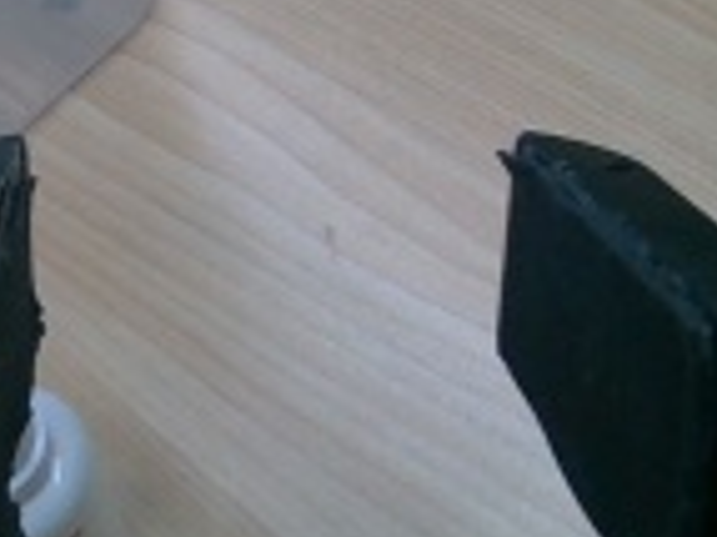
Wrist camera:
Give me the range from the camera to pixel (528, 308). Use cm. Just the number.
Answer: 10.3
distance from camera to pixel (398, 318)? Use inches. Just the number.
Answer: 9.9
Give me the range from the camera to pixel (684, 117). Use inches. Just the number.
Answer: 11.2
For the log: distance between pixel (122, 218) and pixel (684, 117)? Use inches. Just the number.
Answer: 5.6
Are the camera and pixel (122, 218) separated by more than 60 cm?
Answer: No
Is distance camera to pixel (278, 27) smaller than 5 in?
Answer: No
